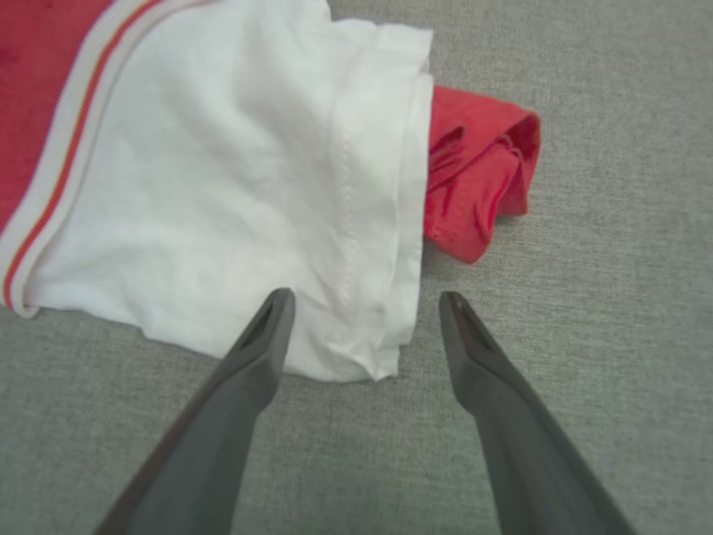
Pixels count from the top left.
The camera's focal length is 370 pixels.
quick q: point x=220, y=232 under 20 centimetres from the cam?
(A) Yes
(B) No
(A) Yes

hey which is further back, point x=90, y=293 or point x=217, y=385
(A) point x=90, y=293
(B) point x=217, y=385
(A) point x=90, y=293

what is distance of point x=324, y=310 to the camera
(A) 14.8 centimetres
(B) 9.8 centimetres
(B) 9.8 centimetres

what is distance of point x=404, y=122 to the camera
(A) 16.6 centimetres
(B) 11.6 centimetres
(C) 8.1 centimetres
(C) 8.1 centimetres

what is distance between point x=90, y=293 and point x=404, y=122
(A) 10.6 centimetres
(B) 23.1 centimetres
(A) 10.6 centimetres

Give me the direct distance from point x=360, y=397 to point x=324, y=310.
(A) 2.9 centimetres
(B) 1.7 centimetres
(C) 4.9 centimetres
(A) 2.9 centimetres

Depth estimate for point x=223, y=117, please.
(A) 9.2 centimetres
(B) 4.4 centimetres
(A) 9.2 centimetres

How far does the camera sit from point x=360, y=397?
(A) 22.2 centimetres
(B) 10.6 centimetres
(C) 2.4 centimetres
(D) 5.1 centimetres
(B) 10.6 centimetres

